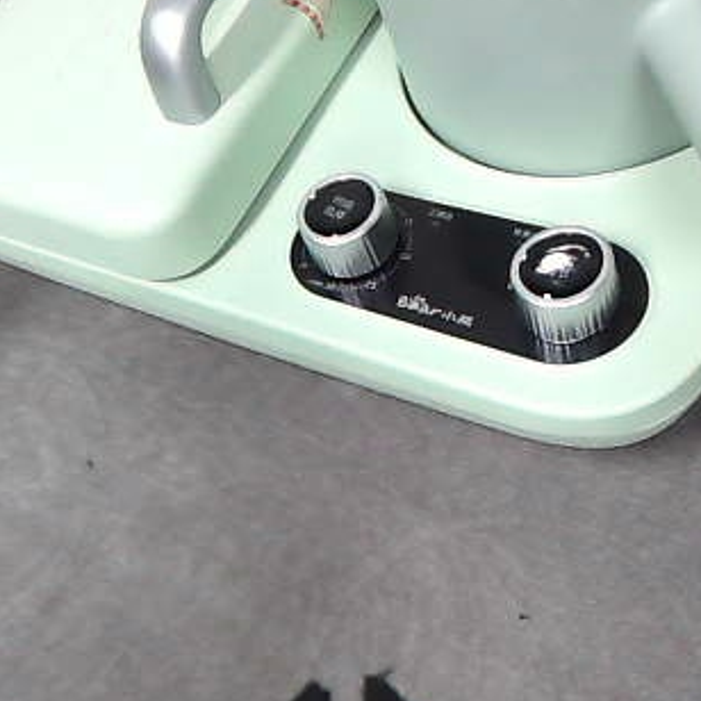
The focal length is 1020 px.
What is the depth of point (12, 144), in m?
0.410
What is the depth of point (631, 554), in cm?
35.2
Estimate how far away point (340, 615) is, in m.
0.374
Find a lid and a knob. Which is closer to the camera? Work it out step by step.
Lid: pixel (103, 126), depth ~ 39.8 cm
Knob: pixel (347, 217), depth ~ 35.9 cm
Depths: 35.9 < 39.8
Closer: knob
